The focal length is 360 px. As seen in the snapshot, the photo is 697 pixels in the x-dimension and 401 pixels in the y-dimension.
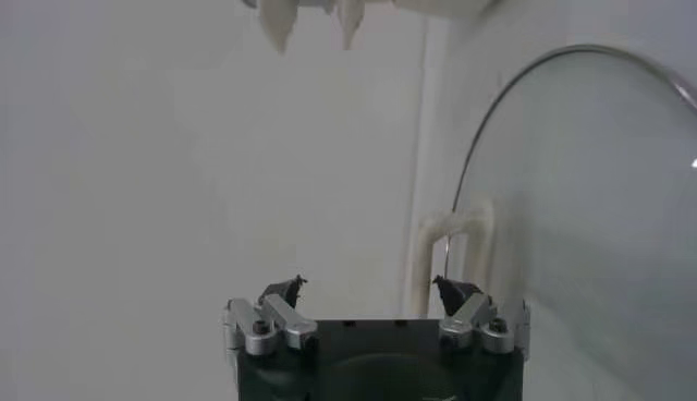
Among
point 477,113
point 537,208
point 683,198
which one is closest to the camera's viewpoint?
point 683,198

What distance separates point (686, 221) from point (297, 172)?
0.50 m

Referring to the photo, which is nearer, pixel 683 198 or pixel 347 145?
pixel 683 198

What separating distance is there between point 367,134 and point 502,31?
30.4 centimetres

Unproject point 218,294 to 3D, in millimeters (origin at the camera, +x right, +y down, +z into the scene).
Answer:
(-210, 142, 579)

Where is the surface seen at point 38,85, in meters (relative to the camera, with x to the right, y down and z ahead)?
(-0.458, -0.178, 0.526)

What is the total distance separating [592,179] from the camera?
0.604 feet

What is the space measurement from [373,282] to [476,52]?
395mm

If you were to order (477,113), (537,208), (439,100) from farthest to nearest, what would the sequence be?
(439,100), (477,113), (537,208)

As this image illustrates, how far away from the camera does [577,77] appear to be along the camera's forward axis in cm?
20.1

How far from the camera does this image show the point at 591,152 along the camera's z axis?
187 mm

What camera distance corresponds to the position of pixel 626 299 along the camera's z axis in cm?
16.1

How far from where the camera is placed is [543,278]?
0.700 ft

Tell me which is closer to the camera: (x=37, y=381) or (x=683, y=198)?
(x=683, y=198)

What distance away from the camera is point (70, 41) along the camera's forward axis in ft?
1.75

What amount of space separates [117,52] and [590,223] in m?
0.65

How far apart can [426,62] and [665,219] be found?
45.5 centimetres

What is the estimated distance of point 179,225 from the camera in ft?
1.84

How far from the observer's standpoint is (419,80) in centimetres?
56.4

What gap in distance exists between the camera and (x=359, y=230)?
23.58 inches

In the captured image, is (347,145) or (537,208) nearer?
(537,208)

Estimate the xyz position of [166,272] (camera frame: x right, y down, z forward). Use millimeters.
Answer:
(-288, 105, 563)

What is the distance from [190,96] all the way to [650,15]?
55.7 cm
